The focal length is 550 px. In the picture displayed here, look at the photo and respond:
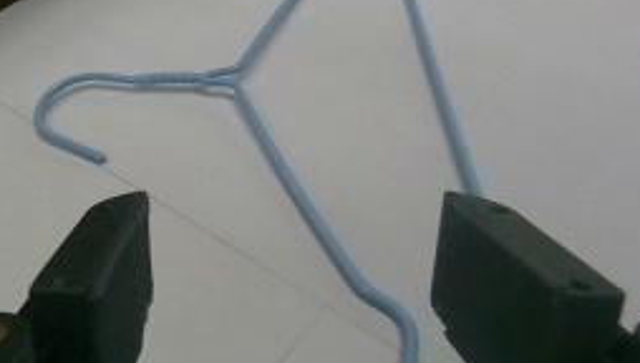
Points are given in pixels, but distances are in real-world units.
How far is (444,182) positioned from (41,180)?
172 millimetres

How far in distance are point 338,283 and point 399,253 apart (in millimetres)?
26

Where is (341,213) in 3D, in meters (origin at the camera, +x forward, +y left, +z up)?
(0.217, -0.008, -0.013)

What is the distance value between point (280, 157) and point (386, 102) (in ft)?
0.20

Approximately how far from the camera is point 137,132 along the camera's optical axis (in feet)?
0.82

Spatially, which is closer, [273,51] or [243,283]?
[243,283]

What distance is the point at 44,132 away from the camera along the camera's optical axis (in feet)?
0.81

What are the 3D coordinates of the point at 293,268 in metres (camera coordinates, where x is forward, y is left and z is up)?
(0.198, 0.010, -0.032)

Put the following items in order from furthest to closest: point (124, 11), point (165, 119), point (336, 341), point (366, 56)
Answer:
point (124, 11) > point (366, 56) > point (165, 119) > point (336, 341)

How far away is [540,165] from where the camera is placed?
236 millimetres

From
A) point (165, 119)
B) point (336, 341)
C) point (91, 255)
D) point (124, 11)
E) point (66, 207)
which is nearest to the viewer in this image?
point (91, 255)

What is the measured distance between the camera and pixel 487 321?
0.295ft

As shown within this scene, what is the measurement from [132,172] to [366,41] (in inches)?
5.68

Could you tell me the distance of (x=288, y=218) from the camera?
0.21 m

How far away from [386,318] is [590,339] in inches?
4.47

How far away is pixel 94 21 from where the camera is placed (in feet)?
1.05

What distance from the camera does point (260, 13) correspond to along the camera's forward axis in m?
0.32

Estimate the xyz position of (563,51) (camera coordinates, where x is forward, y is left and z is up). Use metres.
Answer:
(0.292, -0.118, 0.064)

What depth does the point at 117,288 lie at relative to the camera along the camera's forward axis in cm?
7.4

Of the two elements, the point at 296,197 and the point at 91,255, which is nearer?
the point at 91,255

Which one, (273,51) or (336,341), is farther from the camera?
(273,51)

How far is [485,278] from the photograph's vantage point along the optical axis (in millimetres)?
91

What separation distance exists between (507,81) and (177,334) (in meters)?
0.19
